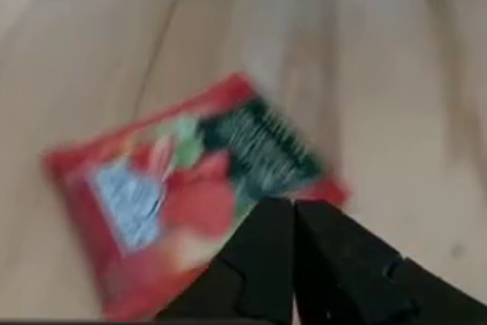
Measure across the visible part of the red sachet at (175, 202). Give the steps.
Physical size: about 7.4 cm
Opposite edges: (83, 241), (306, 148)
Size in pixels = sqrt((306 - 83)^2 + (241 - 148)^2) = 242 px
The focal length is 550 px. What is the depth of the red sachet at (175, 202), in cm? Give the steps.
Depth = focal length * physical size / size in pixels = 550 * 7.4 / 242 = 16.8 cm
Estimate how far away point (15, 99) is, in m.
0.203
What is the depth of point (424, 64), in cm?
20.9
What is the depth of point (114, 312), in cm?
14.3
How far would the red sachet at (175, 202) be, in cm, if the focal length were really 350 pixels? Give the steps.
Depth = focal length * physical size / size in pixels = 350 * 7.4 / 242 = 10.7 cm
